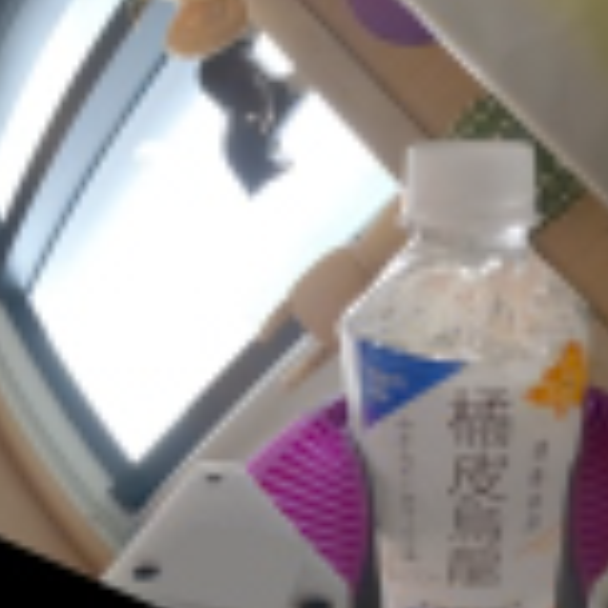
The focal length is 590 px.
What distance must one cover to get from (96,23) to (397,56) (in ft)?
3.958

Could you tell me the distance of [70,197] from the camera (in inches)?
60.59

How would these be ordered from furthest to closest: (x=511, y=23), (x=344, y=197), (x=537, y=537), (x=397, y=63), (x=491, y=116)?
1. (x=344, y=197)
2. (x=397, y=63)
3. (x=491, y=116)
4. (x=537, y=537)
5. (x=511, y=23)

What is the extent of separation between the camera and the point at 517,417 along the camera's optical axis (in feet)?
0.321

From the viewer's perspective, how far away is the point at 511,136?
0.957 ft

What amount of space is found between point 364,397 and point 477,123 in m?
0.246

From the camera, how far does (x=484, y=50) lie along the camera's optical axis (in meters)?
0.090

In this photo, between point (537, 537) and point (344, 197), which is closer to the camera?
point (537, 537)

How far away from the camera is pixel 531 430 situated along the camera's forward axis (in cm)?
9.9

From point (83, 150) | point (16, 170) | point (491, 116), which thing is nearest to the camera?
point (491, 116)

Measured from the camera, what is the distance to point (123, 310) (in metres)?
1.508

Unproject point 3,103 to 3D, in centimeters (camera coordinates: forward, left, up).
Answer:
(161.3, 100.4, 54.0)

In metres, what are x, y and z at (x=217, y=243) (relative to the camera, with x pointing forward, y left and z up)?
(1.285, 0.193, 0.124)

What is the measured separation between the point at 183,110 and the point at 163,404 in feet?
2.382

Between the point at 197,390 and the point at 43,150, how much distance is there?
2.373 feet

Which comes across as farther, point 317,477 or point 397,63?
point 397,63

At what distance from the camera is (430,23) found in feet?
0.311

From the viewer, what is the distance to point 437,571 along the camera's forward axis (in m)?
0.118

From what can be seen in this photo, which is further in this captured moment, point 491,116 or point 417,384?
point 491,116

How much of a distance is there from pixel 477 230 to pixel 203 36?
37.9 cm

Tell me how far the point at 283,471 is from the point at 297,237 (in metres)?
1.060

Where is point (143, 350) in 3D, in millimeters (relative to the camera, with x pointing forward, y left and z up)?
(1483, 420, -137)

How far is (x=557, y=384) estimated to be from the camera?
0.315 ft
